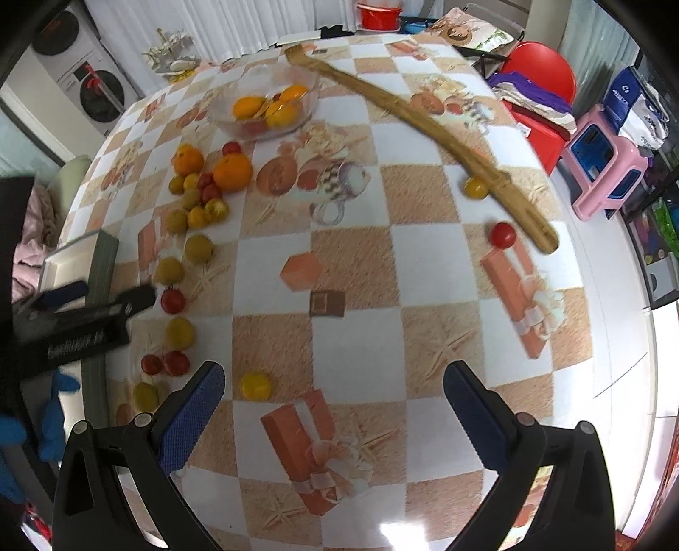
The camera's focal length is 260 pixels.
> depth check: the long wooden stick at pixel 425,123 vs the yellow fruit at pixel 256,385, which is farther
the long wooden stick
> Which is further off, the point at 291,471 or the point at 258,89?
the point at 258,89
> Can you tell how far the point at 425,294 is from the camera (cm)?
18.1 cm
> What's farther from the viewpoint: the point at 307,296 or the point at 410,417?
the point at 307,296
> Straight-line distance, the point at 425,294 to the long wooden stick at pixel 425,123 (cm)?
17.9 cm
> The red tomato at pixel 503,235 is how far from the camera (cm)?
17.0 cm
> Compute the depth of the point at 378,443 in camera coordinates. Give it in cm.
15.6 cm
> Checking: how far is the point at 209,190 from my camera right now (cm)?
21.4 cm
